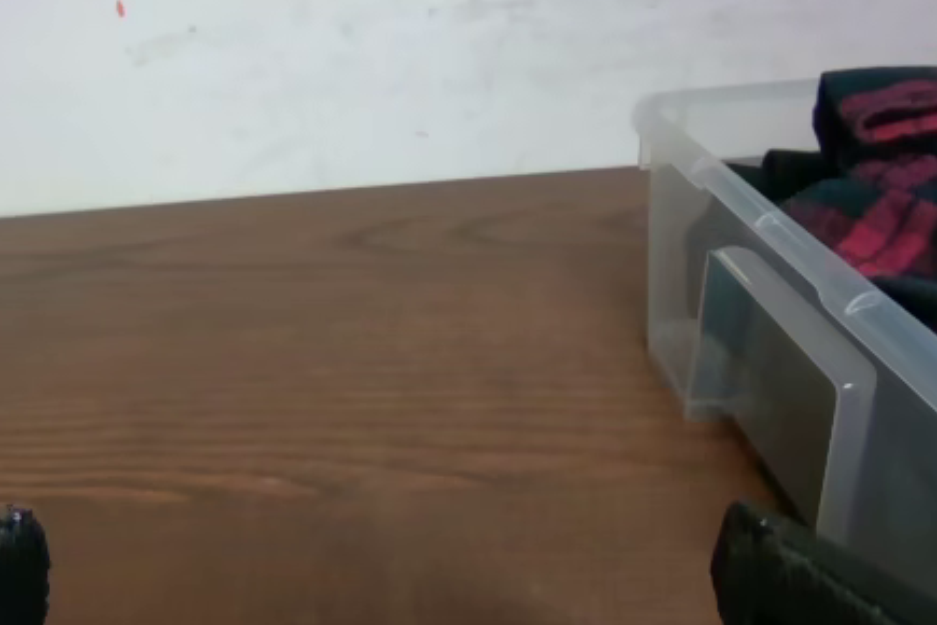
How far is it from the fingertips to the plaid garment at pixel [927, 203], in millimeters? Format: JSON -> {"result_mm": 241}
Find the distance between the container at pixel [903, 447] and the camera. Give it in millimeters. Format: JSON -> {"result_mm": 201}
